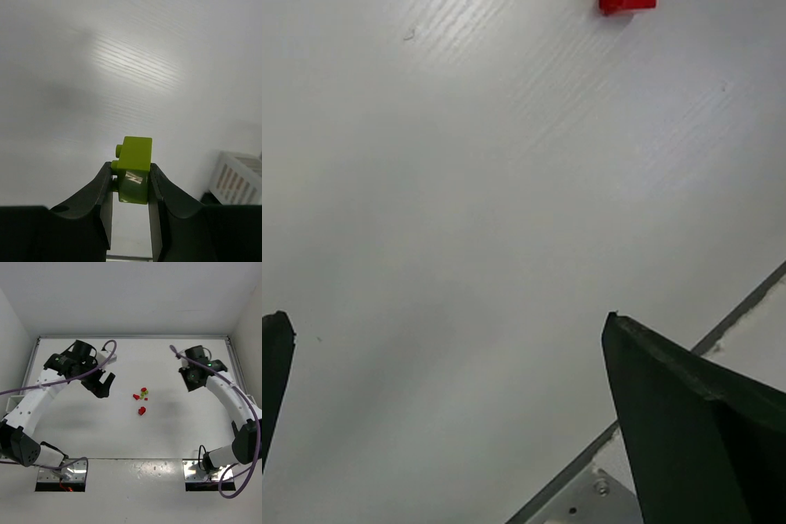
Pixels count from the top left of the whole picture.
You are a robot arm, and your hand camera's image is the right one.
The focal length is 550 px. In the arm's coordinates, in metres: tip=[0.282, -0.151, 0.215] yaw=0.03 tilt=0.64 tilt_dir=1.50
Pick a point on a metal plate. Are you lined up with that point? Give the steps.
Metal plate: at (614, 516)
Where the gripper would land if lowered straight down: (434, 214)
Offset right in the image ≈ 0.131 m
Offset up in the image ≈ -0.235 m
Image right, in the arm's axes = (cos(yaw), sin(yaw)) = (cos(0.03), sin(0.03)) = (1.000, 0.030)
Image up, in the arm's axes = (-sin(yaw), cos(yaw)) = (-0.030, 1.000)
Move = offset right × image right + offset up × image up = 0.131 × (1.000, 0.030) + (-0.235) × (-0.030, 1.000) = (0.138, -0.231) m
New position = tip + move = (0.282, -0.151) + (0.138, -0.231) = (0.420, -0.382) m
Length of the move = √(0.138² + (-0.231)²) = 0.269 m
Lined up (within 0.02 m)? 0.269 ≥ 0.02, so no
